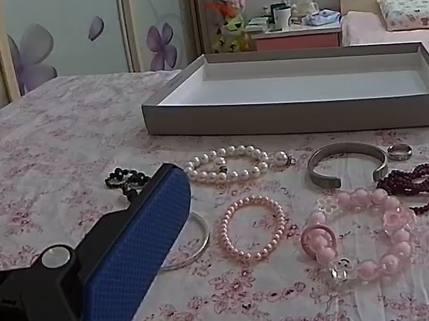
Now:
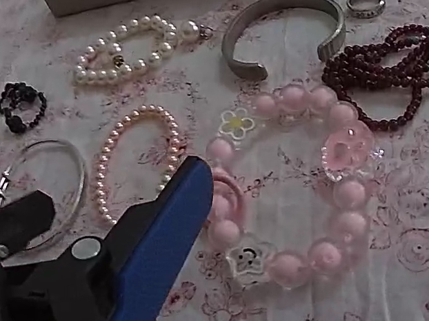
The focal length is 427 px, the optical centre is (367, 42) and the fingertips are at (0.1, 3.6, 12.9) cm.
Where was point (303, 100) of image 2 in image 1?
[367, 197]
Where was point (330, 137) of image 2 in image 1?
[387, 212]
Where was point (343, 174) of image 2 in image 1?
[396, 227]
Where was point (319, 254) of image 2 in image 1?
[387, 260]
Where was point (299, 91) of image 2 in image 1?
[365, 192]
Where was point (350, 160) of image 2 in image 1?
[400, 222]
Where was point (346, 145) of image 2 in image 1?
[396, 215]
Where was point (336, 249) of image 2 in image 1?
[396, 258]
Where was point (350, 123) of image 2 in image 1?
[397, 206]
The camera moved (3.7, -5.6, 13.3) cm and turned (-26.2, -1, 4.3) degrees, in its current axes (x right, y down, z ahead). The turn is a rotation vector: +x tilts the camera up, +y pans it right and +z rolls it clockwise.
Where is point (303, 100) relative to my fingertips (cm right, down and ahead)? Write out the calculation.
Same point in image 1: (367, 197)
Lens distortion: too large to triangulate
Estimated depth ≈ 18.5 cm
Right of the camera = (x - centre x) * depth / focal length = (303 - 367) * 18.5 / 427 = -2.8 cm
Down from the camera = (y - centre y) * depth / focal length = (100 - 42) * 18.5 / 427 = 2.5 cm
Offset = (right, down, depth) - fingertips = (-2.8, 2.5, 18.5) - (0.1, 3.6, 12.9) = (-2.9, -1.1, 5.6) cm
Would the fingertips close on that exact spot? no
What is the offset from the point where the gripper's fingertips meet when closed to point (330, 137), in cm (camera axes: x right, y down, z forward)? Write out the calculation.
Same point in image 1: (387, 212)
Lens distortion: too large to triangulate
Estimated depth ≈ 16.4 cm
Right of the camera = (x - centre x) * depth / focal length = (330 - 367) * 16.4 / 427 = -1.4 cm
Down from the camera = (y - centre y) * depth / focal length = (137 - 42) * 16.4 / 427 = 3.6 cm
Offset = (right, down, depth) - fingertips = (-1.4, 3.6, 16.4) - (0.1, 3.6, 12.9) = (-1.5, 0.0, 3.5) cm
Would the fingertips close on that exact spot? no
